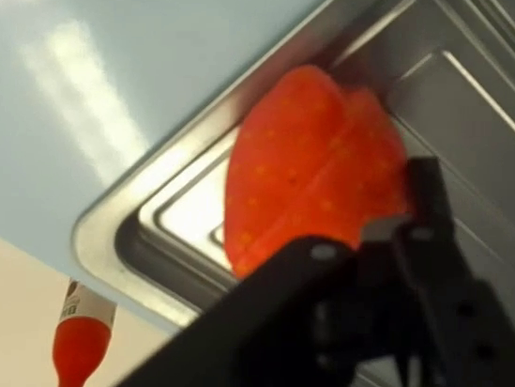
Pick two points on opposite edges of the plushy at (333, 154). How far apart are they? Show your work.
Physical span ≈ 4.5 cm
Edges: (224, 185), (399, 136)
Span in the image = √((399 − 224)² + (185 − 136)²) = 182 px
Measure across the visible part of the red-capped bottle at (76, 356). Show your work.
Physical span ≈ 3.0 cm
Edges: (52, 349), (100, 363)
Span in the image = √((100 − 52)² + (363 − 349)²) = 50 px
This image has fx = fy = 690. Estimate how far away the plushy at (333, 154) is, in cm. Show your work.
Distance from the camera = focal length × physical span / span in the image = 690 × 4.5 / 182 = 17.1 cm
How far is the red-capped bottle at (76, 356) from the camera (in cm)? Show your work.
Distance from the camera = focal length × physical span / span in the image = 690 × 3.0 / 50 = 41.4 cm
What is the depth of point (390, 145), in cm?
17.0
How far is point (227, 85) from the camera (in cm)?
18.3
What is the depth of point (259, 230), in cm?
16.1
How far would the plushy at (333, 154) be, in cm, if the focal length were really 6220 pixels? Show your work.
Distance from the camera = focal length × physical span / span in the image = 6220 × 4.5 / 182 = 153.8 cm
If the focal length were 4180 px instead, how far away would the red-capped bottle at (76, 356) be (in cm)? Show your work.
Distance from the camera = focal length × physical span / span in the image = 4180 × 3.0 / 50 = 250.8 cm
